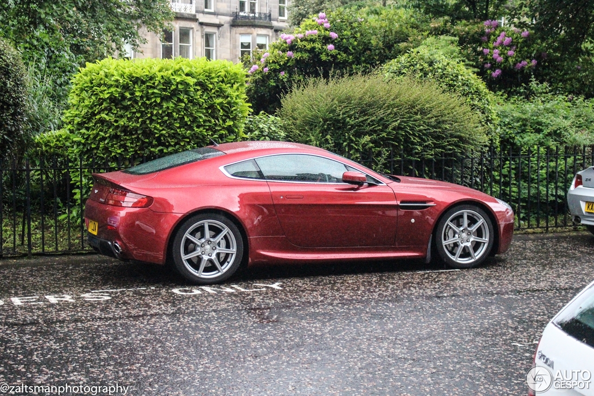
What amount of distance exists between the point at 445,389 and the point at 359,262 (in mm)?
4069

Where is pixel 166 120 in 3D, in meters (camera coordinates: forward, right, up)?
(9.21, -1.76, 1.05)

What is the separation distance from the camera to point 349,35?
63.3 feet

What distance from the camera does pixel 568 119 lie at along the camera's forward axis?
13.8 meters

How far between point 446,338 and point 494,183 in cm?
792

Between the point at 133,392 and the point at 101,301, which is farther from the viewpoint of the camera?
the point at 101,301

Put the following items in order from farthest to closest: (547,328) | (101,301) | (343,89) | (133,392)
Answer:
(343,89)
(101,301)
(133,392)
(547,328)

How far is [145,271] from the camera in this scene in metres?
7.49

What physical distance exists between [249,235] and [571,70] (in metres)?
13.7

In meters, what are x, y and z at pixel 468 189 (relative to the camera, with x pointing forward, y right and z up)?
(7.97, 2.00, 0.10)

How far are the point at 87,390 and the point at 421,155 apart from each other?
7715 millimetres

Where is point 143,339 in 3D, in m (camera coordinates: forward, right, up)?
(4.92, -1.11, -1.02)

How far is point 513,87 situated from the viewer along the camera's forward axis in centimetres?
1798

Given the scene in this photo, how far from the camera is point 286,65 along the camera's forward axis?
62.8 feet

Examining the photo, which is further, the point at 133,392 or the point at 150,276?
the point at 150,276

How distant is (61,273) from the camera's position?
7.43 m

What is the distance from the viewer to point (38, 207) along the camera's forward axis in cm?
1147

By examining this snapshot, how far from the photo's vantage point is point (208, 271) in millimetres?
6832

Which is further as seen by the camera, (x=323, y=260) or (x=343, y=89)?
(x=343, y=89)

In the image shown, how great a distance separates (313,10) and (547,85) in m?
26.0

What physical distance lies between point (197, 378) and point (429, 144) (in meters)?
7.39

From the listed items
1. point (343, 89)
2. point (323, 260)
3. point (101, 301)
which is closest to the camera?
point (101, 301)

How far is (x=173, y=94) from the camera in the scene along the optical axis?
9.25 meters
